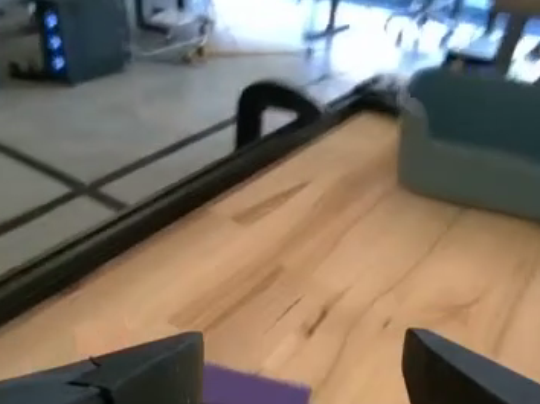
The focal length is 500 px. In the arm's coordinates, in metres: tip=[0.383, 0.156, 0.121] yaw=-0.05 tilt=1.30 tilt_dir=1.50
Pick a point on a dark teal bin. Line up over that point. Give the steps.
Dark teal bin: at (470, 162)
Spot straight below the gripper: below the picture
Error right in the picture ≈ 0.166 m
Error up in the picture ≈ 0.298 m
Picture right, in the arm's axes = (cos(yaw), sin(yaw)) = (cos(-0.05), sin(-0.05)) = (0.999, -0.050)
Picture up, in the arm's axes = (-sin(yaw), cos(yaw)) = (0.050, 0.999)
Move = error right · picture right + error up · picture up = 0.166 · (0.999, -0.050) + 0.298 · (0.050, 0.999) = (0.181, 0.289) m
New position = tip + move = (0.383, 0.156) + (0.181, 0.289) = (0.564, 0.445) m
Distance to move = √(0.181² + 0.289²) = 0.341 m
Lined up to begin with (within 0.02 m)? 0.341 ≥ 0.02, so no
